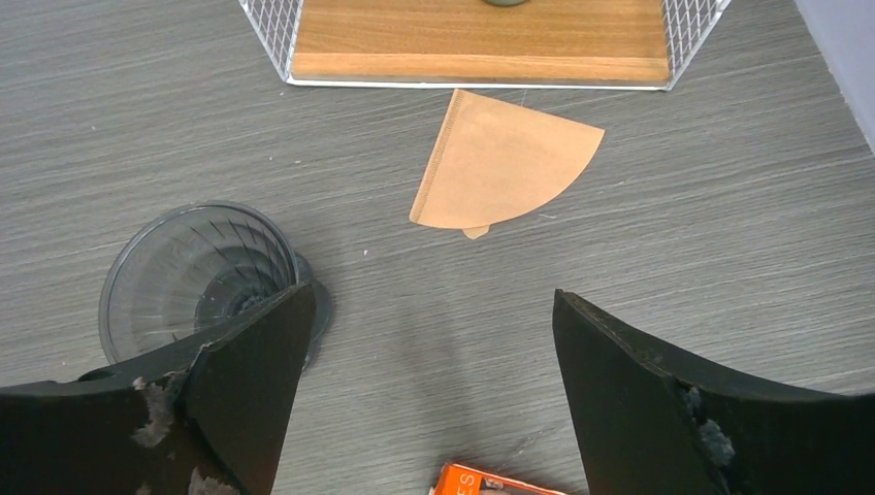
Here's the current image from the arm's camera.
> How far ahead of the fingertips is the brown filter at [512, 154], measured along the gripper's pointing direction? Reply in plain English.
Only counting the approach direction, the brown filter at [512, 154] is forward of the fingertip plane by 0.183 metres.
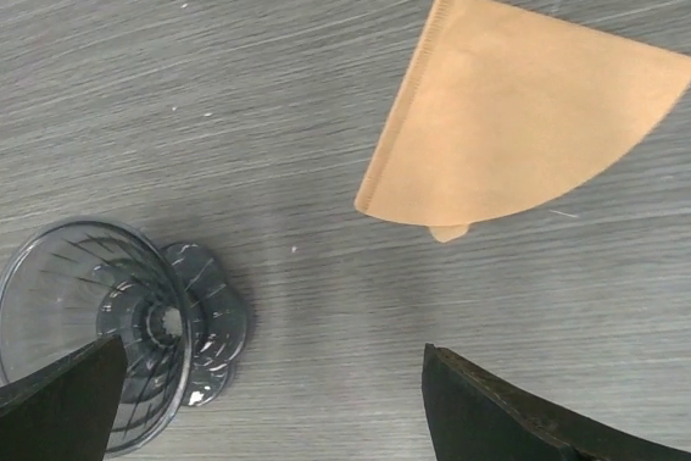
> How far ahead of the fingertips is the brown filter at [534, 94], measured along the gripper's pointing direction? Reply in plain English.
Only counting the approach direction, the brown filter at [534, 94] is forward of the fingertip plane by 0.145 metres.
